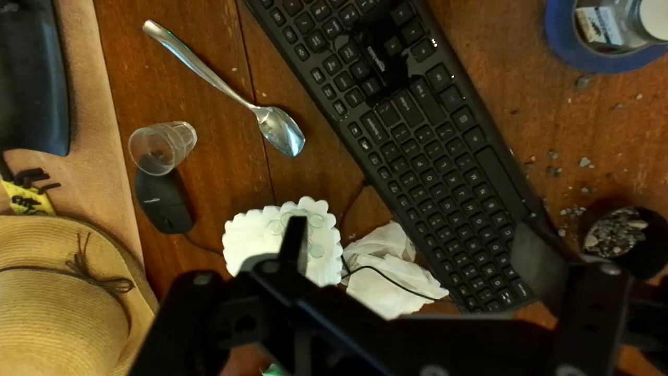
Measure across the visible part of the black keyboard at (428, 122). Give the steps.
True span ~ 13.4 cm
Endpoints: (363, 168), (475, 90)
Span in the image = sqrt((475 - 363)**2 + (168 - 90)**2) = 136 px
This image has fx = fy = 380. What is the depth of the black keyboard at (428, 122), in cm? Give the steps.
Distance = focal length * true span / span in the image = 380 * 13.4 / 136 = 37.4 cm
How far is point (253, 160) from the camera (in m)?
0.448
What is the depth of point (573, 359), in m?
0.072
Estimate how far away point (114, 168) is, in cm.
48.0
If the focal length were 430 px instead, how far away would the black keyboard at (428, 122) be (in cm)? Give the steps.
Distance = focal length * true span / span in the image = 430 * 13.4 / 136 = 42.4 cm
